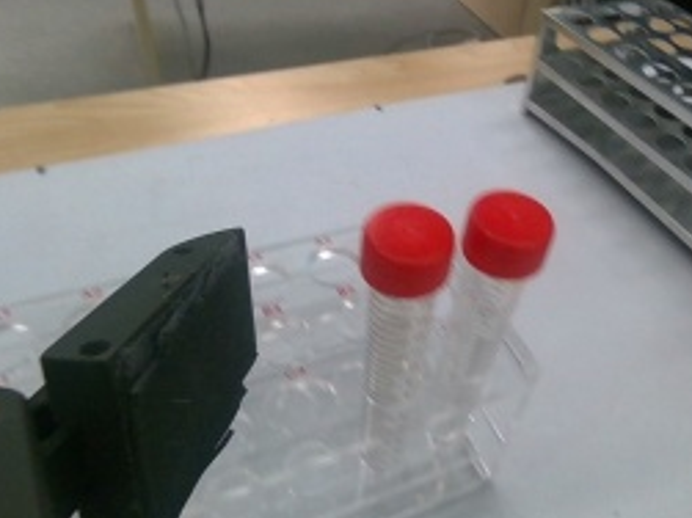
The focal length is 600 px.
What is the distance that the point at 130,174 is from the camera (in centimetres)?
34.5

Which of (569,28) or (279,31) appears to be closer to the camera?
(569,28)

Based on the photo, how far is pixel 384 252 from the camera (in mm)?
127

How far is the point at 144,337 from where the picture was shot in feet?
0.231

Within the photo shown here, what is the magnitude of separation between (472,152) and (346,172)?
82 mm

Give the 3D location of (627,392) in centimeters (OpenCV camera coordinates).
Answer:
(12.3, 5.9, 24.8)

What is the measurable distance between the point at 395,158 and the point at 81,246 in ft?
0.571

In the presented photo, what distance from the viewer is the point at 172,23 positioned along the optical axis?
1889 millimetres

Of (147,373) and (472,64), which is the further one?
(472,64)

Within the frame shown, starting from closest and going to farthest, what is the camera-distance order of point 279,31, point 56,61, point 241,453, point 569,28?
point 241,453 < point 569,28 < point 56,61 < point 279,31

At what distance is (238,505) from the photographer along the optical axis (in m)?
0.180

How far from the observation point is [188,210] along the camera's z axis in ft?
1.069

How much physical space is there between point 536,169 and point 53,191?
0.269 meters

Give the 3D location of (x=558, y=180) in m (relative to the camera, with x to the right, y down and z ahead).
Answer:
(0.130, -0.048, 0.352)

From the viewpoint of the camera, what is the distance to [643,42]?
326 mm

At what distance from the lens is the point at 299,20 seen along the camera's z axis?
2.062 meters

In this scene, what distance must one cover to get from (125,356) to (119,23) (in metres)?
2.170

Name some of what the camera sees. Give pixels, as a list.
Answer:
- clear plastic well rack [307, 472]
